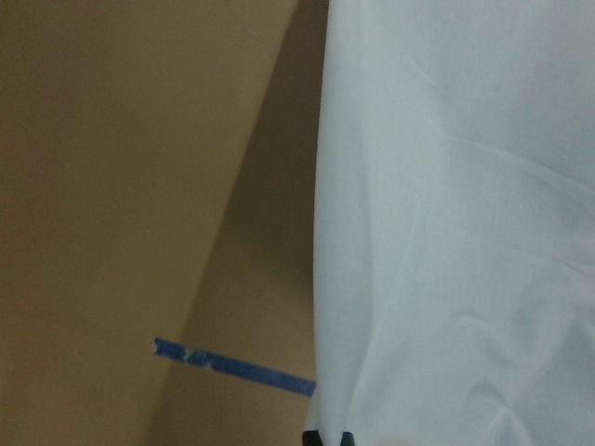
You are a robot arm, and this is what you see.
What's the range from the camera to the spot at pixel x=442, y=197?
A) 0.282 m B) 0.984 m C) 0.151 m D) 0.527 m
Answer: A)
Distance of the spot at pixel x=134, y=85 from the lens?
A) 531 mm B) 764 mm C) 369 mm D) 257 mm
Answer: D)
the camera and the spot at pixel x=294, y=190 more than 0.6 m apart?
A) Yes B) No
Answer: B)
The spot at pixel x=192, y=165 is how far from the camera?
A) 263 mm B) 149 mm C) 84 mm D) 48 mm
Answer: A)
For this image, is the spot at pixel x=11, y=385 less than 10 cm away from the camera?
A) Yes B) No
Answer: B)
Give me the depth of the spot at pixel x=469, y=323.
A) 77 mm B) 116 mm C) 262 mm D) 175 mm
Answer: C)
